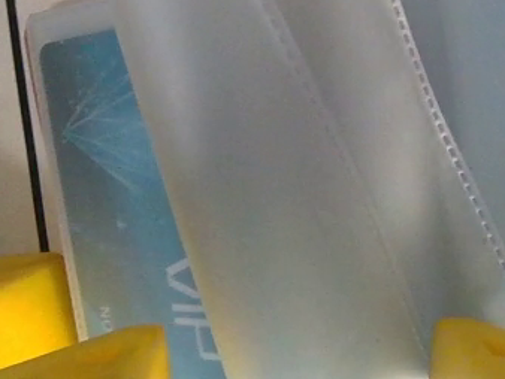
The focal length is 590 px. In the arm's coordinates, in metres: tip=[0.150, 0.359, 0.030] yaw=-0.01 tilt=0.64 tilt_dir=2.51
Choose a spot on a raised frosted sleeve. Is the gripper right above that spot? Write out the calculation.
Raised frosted sleeve: at (299, 146)
Where the gripper would land: (296, 355)
Error right in the image ≈ 0.002 m
Error up in the image ≈ 0.034 m
Image right, in the arm's axes = (cos(yaw), sin(yaw)) = (cos(-0.01), sin(-0.01)) = (1.000, -0.010)
Image up, in the arm's axes = (-sin(yaw), cos(yaw)) = (0.010, 1.000)
Move = error right × image right + error up × image up = 0.002 × (1.000, -0.010) + 0.034 × (0.010, 1.000) = (0.002, 0.034) m
Goal = tip + move = (0.150, 0.359) + (0.002, 0.034) = (0.152, 0.393) m
Distance to move = √(0.002² + 0.034²) = 0.034 m
Lined up (within 0.02 m)? 0.034 ≥ 0.02, so no
